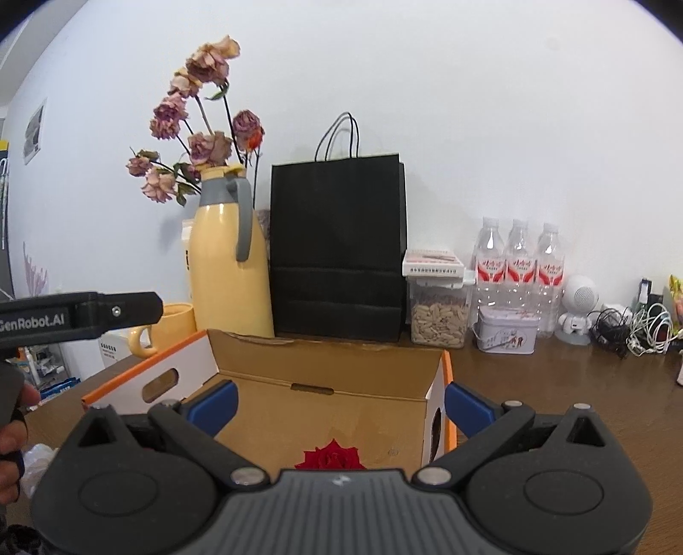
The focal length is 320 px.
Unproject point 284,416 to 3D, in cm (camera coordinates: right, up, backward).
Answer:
(-6.8, -12.6, -35.0)

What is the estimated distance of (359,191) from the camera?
518mm

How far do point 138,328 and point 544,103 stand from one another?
879 millimetres

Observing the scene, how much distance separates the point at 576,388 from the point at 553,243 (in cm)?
28.7

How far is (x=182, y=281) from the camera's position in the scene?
82.6 centimetres

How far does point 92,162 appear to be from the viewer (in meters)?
0.84

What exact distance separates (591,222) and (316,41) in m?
0.73

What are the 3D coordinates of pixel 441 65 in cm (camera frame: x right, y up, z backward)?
(20.4, 50.2, -49.4)

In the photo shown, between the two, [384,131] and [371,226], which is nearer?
[371,226]

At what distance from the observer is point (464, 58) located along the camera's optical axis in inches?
18.62

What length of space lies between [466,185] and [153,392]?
62.6 cm

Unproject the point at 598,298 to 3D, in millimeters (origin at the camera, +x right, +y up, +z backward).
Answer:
(507, 19, -481)

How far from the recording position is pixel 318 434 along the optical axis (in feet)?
1.04

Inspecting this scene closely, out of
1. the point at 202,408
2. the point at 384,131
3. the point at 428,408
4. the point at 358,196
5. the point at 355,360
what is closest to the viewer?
the point at 202,408

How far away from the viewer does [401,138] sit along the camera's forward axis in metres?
0.57

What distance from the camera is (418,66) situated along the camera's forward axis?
509mm

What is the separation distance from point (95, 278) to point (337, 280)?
1.05 meters

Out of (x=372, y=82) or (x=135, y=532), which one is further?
(x=372, y=82)

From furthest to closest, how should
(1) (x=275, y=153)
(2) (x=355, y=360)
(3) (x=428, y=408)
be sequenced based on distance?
1. (1) (x=275, y=153)
2. (2) (x=355, y=360)
3. (3) (x=428, y=408)

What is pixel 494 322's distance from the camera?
0.48 metres

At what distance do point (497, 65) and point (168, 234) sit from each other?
935mm

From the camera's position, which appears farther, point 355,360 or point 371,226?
point 371,226

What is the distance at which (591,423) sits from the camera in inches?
2.58
